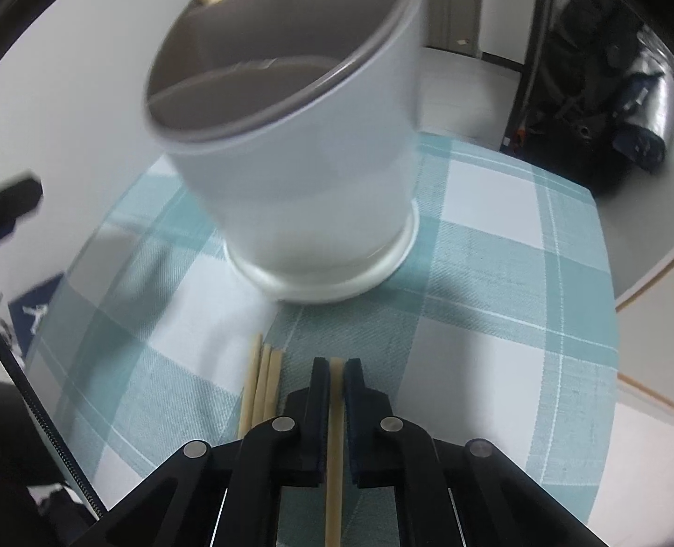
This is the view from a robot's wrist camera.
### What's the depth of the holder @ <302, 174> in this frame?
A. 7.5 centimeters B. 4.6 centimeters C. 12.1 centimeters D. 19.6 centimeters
A

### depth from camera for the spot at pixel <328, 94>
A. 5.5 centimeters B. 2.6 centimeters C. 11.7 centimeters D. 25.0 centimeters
A

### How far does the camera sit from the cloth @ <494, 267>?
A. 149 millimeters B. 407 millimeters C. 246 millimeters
A

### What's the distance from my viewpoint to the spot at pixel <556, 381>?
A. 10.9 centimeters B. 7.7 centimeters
A

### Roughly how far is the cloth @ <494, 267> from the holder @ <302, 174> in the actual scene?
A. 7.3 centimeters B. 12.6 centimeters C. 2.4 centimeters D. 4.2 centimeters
B

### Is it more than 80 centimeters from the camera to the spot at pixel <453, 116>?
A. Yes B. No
A

